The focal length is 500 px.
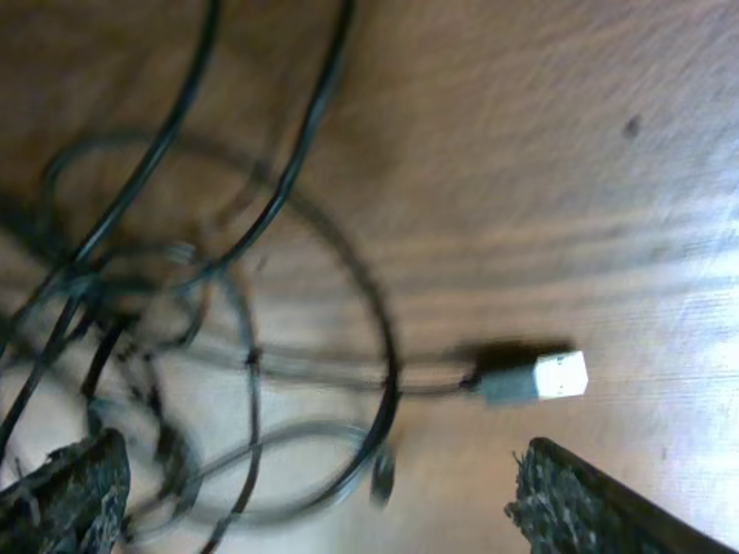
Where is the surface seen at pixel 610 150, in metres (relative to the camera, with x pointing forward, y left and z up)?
(0.118, -0.055, 0.029)

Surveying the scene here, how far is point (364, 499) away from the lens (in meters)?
0.220

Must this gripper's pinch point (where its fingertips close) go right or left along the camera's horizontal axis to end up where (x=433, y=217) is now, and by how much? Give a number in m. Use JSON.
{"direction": "right", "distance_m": 0.025}

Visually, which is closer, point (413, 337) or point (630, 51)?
point (630, 51)

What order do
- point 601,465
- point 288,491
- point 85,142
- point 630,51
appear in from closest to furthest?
point 630,51
point 85,142
point 601,465
point 288,491

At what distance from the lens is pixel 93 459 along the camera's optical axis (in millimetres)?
77

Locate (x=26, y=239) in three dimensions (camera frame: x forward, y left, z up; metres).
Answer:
(0.177, 0.129, 0.014)

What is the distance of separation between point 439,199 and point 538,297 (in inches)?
1.59

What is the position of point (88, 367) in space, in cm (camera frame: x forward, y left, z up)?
(21.3, 12.6, -4.0)

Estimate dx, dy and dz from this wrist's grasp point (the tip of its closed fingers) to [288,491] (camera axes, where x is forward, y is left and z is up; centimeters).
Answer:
(13.8, 3.0, -6.6)

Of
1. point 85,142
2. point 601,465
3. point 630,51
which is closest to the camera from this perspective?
point 630,51

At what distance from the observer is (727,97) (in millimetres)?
108

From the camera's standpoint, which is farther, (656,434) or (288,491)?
(288,491)

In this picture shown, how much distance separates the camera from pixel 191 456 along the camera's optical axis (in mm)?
235

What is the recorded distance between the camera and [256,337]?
0.178m

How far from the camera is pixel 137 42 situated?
0.126 metres

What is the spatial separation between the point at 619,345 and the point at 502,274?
40 millimetres

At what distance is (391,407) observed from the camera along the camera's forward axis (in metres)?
0.183

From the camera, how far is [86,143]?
14.7 centimetres

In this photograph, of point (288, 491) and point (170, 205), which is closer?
point (170, 205)

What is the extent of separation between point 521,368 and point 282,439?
10.6 centimetres

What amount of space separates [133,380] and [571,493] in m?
0.190

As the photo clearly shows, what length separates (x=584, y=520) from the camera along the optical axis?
7.5 cm

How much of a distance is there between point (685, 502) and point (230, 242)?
17.5 cm

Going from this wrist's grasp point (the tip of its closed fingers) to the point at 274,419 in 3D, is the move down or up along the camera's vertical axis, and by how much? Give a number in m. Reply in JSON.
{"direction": "down", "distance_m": 0.024}

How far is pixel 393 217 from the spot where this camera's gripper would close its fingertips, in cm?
6.9

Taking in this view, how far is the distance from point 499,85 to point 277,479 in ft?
0.629
